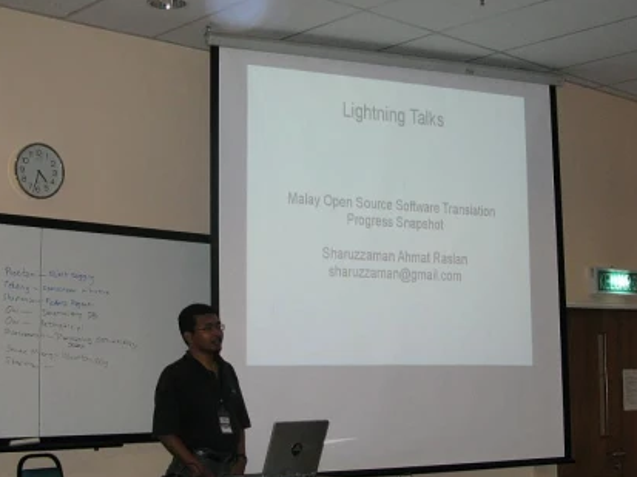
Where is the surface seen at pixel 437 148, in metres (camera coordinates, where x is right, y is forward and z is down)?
(0.66, 5.82, -0.50)

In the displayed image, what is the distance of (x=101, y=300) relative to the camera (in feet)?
17.5

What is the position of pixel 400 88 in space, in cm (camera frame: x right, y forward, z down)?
(45, 582, -83)

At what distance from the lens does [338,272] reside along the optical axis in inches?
216

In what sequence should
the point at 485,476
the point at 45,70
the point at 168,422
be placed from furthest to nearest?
1. the point at 485,476
2. the point at 45,70
3. the point at 168,422

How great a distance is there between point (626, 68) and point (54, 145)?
351 centimetres

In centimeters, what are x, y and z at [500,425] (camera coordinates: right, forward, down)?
(101, 581, 104)

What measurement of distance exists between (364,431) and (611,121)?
308 centimetres

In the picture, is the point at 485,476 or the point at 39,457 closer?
the point at 39,457

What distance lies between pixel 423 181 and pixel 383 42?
0.86 metres

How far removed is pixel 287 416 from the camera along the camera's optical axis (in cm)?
532

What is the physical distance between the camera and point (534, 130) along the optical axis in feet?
20.1

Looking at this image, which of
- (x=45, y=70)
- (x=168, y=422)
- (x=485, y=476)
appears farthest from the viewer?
(x=485, y=476)

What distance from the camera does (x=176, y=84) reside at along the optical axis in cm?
588

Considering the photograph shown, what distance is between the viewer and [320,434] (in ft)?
13.6

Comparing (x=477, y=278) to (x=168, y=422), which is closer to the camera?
(x=168, y=422)

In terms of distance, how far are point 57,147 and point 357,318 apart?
5.72 ft

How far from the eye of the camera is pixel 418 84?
5.87 meters

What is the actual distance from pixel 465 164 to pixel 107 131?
1950mm

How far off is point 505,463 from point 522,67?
2411 millimetres

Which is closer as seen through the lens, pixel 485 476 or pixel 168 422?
pixel 168 422

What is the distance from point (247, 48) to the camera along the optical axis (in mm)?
5505

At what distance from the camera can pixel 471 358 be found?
18.9 ft
